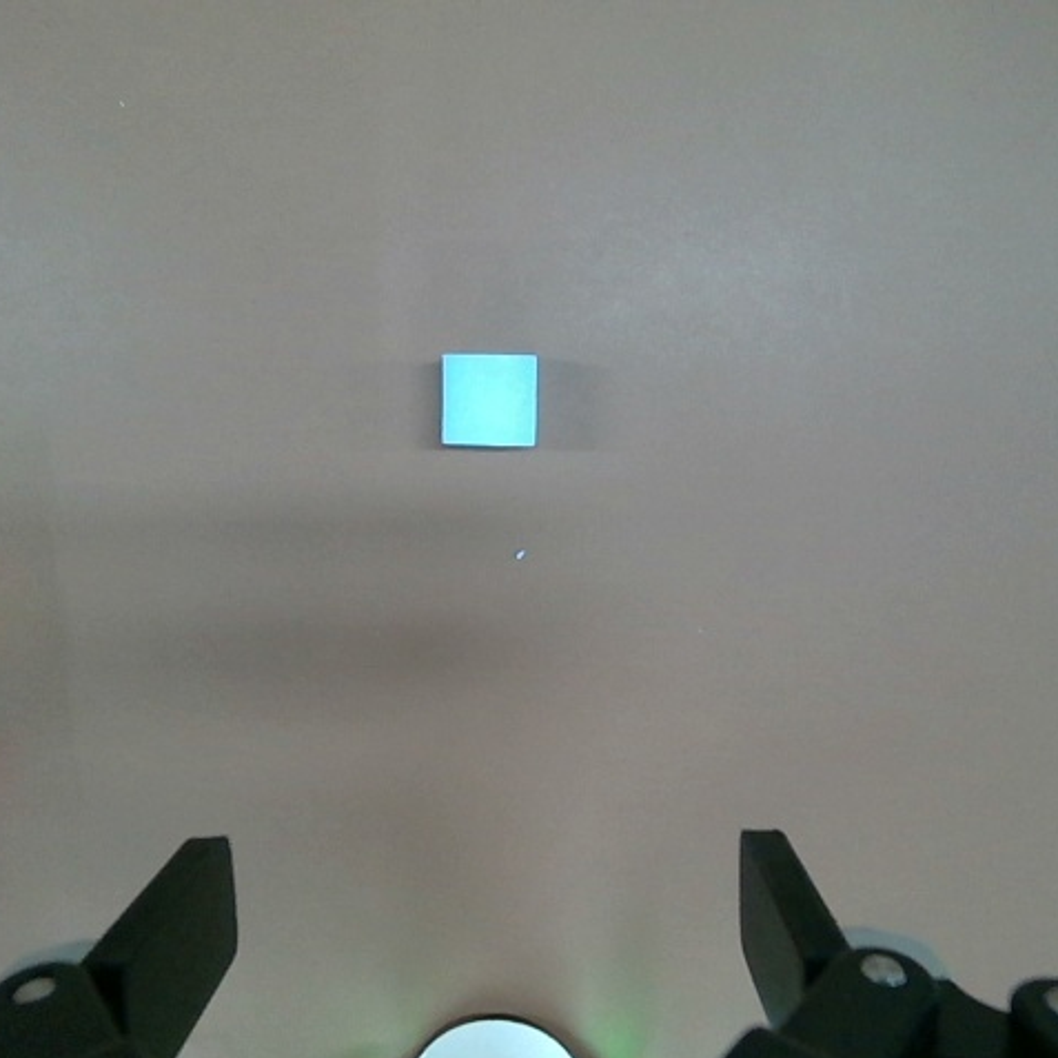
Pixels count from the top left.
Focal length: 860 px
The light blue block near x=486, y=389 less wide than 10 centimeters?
Yes.
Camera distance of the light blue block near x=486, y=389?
Somewhere near 55.4 centimeters.
